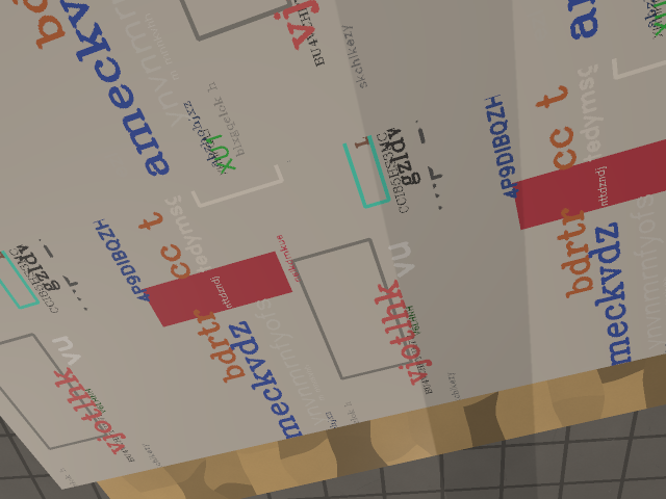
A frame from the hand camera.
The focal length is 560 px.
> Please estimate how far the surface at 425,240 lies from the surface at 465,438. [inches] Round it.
Straight line: 4 inches.
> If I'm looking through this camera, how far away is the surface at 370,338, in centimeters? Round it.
I'd say 23 centimeters.
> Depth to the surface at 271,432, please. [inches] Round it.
Around 10 inches.
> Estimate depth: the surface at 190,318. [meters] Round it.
Roughly 0.23 meters from the viewpoint.
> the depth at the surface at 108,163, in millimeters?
Estimated at 196 millimeters.
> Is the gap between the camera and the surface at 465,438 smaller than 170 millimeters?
No.
